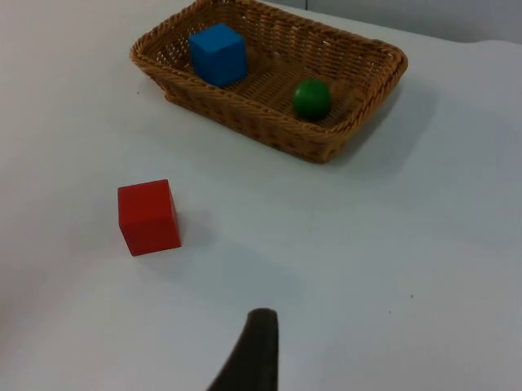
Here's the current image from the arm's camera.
The cube near (148,217) should sit in the middle of the final image. Trimming is not allowed, only adding canvas: which side, left or right?
left
If the goal is to get the cube near (148,217) farther from the photo's vertical midline, should I tap its left or right side?
right
